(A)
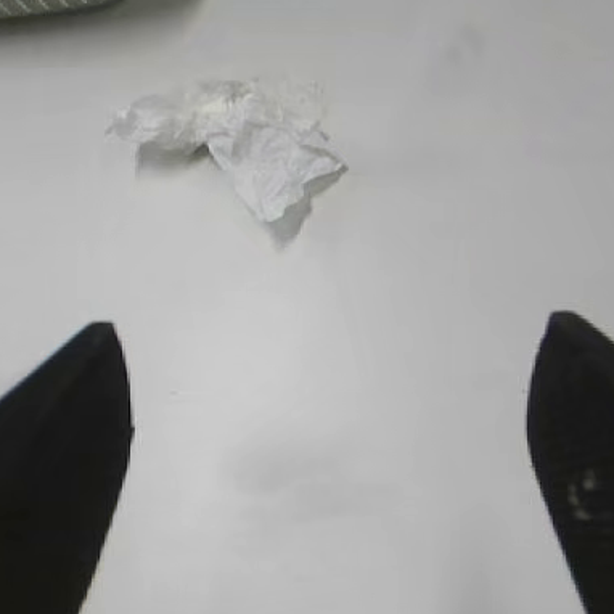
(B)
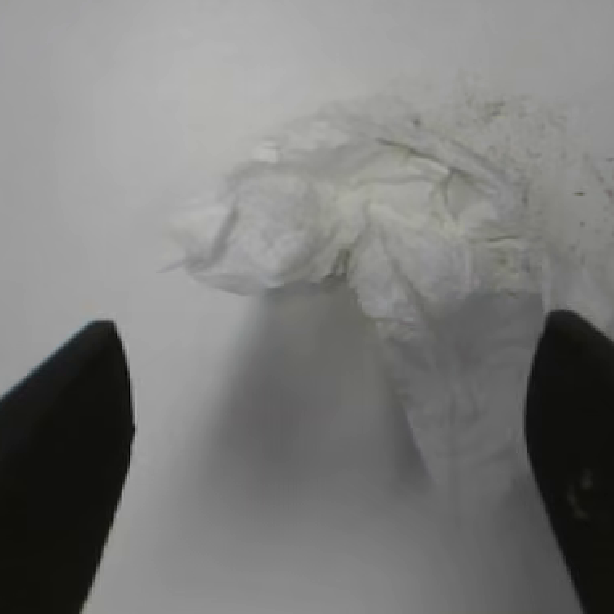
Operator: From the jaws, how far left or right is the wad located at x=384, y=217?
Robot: 1.3 centimeters to the right
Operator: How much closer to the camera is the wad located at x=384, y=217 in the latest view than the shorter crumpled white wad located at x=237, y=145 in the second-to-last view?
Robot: 20.3 centimeters
